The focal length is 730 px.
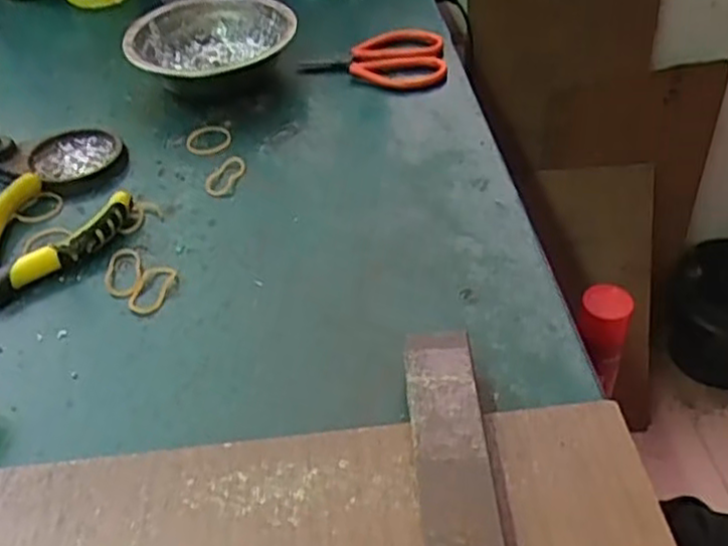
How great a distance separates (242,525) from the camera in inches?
11.73

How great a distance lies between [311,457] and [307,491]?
0.016 meters

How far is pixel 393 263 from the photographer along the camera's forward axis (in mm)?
410

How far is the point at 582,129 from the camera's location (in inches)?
34.89

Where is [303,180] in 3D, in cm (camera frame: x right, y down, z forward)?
(-3.9, -5.9, 46.9)

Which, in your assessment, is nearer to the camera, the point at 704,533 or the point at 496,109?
the point at 704,533

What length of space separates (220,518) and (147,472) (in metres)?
0.041

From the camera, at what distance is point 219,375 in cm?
36.2

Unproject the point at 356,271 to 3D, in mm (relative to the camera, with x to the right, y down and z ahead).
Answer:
(-4, -1, 411)

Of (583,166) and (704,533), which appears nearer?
(704,533)

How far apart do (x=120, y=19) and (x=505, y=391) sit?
0.517 meters

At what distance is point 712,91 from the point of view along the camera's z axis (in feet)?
2.759

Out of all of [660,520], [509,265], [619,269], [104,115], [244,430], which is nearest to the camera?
[660,520]

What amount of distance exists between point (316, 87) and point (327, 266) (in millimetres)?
189

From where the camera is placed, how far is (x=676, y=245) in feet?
3.429

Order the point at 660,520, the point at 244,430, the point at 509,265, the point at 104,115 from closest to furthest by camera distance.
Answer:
1. the point at 660,520
2. the point at 244,430
3. the point at 509,265
4. the point at 104,115

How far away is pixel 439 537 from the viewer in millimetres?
273

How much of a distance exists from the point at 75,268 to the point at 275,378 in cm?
14.7

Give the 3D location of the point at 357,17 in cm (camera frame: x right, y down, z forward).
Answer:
(-0.6, -22.3, 63.6)

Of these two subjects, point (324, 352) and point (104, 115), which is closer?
point (324, 352)

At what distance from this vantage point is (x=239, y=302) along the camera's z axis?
1.308 ft

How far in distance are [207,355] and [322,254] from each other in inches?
3.58

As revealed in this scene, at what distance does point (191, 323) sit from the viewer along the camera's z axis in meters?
0.392
